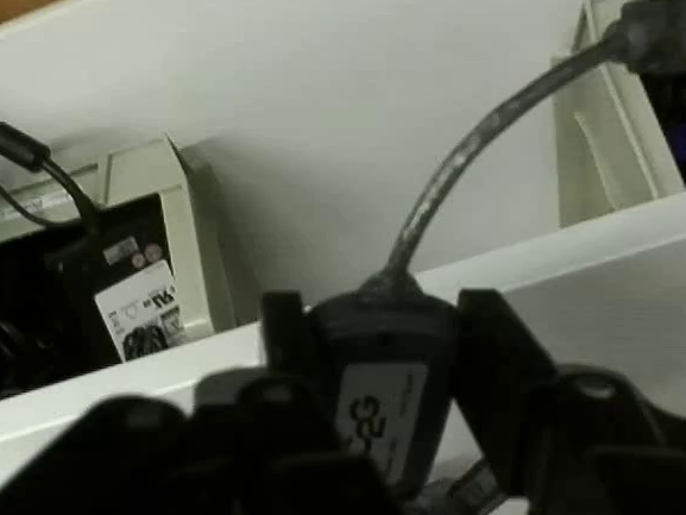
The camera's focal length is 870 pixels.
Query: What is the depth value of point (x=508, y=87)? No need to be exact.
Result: 0.59 metres
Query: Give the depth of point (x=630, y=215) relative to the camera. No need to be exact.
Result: 0.28 metres
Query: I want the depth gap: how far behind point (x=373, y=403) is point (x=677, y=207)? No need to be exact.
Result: 0.11 metres
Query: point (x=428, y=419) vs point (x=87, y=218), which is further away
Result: Point (x=87, y=218)
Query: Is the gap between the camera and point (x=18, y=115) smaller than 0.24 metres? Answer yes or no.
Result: No
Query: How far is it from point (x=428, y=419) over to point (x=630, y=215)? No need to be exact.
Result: 0.14 metres
